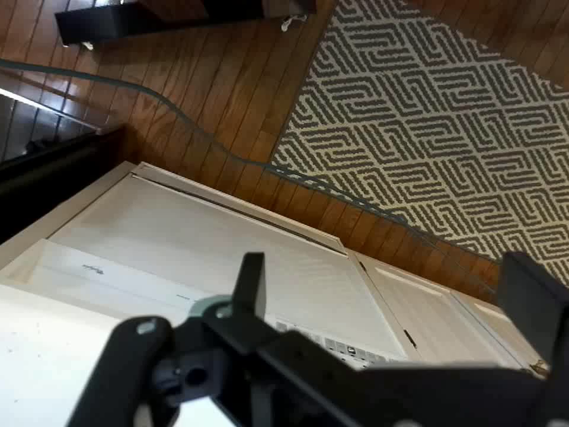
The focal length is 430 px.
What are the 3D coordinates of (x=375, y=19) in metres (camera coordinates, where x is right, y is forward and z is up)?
(0.247, 1.172, 0.526)

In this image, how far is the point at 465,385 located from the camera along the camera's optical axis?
0.09 metres

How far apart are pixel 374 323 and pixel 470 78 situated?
2.605ft

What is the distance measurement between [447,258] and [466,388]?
55.89 inches

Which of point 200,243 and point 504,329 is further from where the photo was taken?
point 504,329

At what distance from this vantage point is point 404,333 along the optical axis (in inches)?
36.05

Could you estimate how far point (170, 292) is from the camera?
0.68 metres

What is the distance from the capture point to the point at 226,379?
0.12 m

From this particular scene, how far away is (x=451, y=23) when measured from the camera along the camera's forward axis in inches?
46.93

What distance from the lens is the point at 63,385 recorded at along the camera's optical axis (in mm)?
443

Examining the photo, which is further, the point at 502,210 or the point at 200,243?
the point at 502,210

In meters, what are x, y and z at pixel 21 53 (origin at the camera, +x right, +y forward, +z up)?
(-0.656, 1.117, 0.399)

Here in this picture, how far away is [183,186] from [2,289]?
771 mm

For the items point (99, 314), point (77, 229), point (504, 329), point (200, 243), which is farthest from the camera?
point (504, 329)

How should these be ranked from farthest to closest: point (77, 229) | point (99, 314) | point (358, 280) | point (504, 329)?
point (504, 329), point (358, 280), point (77, 229), point (99, 314)

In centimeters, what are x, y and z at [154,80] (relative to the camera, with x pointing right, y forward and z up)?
(-34.2, 116.8, 35.2)

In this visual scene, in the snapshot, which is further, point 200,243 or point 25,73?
point 25,73

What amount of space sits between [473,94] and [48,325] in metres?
1.23

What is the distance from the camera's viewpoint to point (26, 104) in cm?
112.1

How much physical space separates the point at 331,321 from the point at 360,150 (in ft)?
2.02

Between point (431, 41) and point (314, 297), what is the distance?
2.641ft

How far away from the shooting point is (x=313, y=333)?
74.4 centimetres

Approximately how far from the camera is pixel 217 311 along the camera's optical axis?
0.12 meters
